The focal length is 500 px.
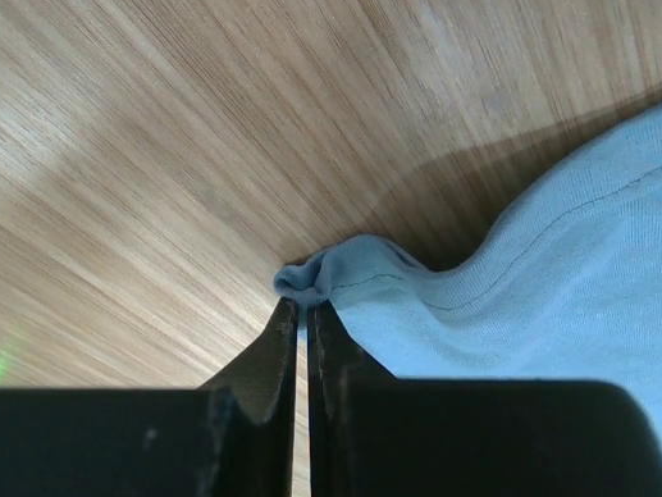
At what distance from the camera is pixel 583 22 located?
93 millimetres

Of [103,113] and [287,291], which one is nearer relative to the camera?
[103,113]

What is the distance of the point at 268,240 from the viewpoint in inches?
5.28

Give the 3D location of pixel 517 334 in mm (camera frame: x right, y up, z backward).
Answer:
(58, -27, -157)

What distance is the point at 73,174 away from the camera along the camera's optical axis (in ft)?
0.388

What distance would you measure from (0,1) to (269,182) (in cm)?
6.3

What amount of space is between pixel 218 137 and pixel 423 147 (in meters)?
0.046

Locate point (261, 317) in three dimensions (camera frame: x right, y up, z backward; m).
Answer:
(-0.022, -0.022, -0.159)

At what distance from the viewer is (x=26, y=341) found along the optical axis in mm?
170

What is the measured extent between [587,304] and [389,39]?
102 mm

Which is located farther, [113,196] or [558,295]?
[558,295]

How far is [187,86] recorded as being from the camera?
4.02 inches

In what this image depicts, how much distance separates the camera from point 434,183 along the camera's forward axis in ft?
0.395

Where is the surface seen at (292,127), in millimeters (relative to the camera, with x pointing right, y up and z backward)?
(-8, 26, -109)

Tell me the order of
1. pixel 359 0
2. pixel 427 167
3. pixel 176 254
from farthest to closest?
pixel 176 254 > pixel 427 167 > pixel 359 0

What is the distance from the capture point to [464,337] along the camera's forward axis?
158 mm

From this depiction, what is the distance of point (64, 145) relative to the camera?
112 millimetres

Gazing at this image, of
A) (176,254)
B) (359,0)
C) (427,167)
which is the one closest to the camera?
(359,0)

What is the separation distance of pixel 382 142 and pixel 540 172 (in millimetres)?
38

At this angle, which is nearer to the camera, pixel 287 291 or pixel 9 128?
pixel 9 128

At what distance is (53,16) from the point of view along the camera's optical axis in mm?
91

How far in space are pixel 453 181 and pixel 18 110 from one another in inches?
3.89

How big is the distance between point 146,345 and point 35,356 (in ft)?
0.144
